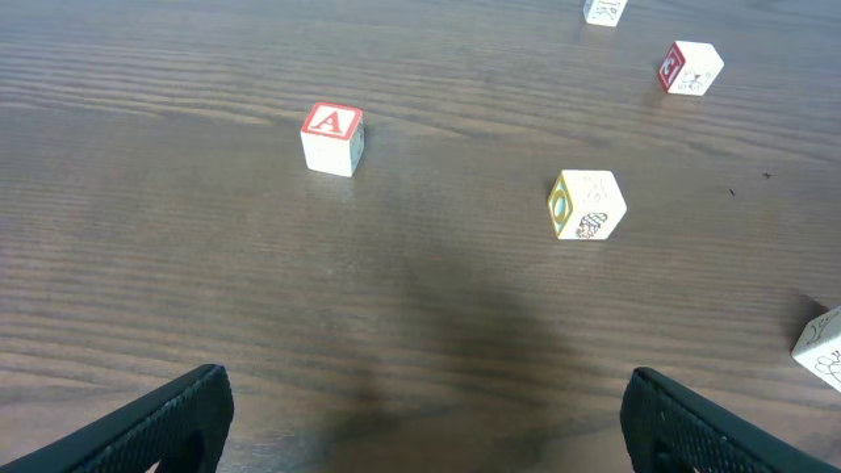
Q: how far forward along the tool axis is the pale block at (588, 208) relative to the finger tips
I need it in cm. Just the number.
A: 14.3
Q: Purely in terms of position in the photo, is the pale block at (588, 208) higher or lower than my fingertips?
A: higher
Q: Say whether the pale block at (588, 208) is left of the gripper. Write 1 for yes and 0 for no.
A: 0
